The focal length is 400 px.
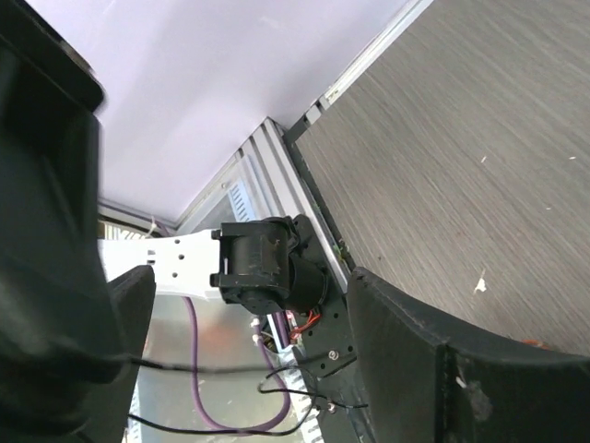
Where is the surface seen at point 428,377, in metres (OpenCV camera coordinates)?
(0.027, 0.032, 0.083)

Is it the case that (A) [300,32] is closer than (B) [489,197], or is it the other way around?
(B) [489,197]

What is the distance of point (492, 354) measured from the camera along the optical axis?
2.75 inches

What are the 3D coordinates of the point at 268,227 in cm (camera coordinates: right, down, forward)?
(-2.6, 0.6, 38.9)

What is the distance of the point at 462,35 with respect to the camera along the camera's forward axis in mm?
457

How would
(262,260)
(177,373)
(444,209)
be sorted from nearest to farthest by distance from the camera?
1. (262,260)
2. (444,209)
3. (177,373)

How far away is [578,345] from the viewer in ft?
1.013

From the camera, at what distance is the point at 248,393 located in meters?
0.506

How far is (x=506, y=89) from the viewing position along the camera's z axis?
15.96 inches

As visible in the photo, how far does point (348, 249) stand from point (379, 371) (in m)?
0.361

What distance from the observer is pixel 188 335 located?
631 millimetres

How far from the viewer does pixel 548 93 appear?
1.240ft

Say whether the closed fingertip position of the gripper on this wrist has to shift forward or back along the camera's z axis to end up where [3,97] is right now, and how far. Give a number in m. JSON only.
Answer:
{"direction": "back", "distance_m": 0.074}

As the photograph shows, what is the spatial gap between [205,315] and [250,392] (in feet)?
0.515

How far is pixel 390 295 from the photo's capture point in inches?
4.43

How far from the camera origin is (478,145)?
1.335ft

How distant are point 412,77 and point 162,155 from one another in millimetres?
398

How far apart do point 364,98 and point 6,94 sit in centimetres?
48.8

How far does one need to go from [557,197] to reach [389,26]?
335 mm

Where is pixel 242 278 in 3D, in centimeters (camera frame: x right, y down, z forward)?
(-4.8, 5.2, 36.4)

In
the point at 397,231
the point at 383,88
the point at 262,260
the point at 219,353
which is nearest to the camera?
the point at 262,260

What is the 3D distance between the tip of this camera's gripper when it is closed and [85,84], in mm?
83

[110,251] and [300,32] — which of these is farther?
[300,32]

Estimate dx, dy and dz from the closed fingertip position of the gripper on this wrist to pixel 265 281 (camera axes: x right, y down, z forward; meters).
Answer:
(-0.010, 0.036, 0.218)

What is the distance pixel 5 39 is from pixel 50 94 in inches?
0.58

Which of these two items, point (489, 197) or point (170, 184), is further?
point (170, 184)

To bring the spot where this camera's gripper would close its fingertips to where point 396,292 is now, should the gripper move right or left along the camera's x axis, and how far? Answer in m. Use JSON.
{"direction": "right", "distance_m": 0.046}
